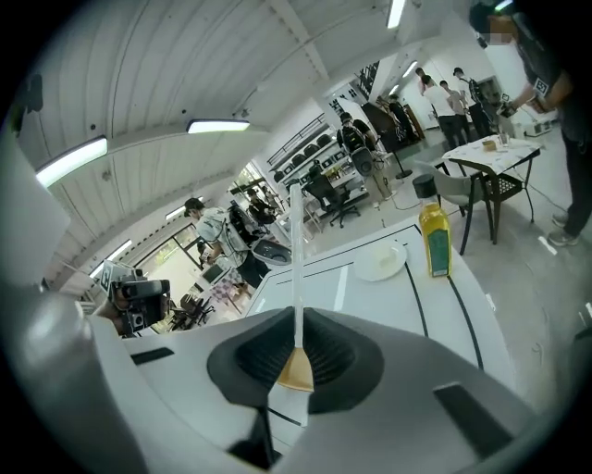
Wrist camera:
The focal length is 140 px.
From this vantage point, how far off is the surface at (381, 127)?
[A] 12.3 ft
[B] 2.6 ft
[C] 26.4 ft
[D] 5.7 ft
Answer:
A
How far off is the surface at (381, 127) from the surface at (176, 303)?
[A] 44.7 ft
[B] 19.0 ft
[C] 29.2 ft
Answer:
C
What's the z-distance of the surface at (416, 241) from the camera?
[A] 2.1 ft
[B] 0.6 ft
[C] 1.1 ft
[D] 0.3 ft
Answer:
C
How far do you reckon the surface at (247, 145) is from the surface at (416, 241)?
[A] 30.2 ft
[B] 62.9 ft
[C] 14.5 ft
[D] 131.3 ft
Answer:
C
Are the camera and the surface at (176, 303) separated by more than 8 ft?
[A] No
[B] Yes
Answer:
B
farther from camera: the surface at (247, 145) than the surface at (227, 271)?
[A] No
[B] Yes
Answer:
B
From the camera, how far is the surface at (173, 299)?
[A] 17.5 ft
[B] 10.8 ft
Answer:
B
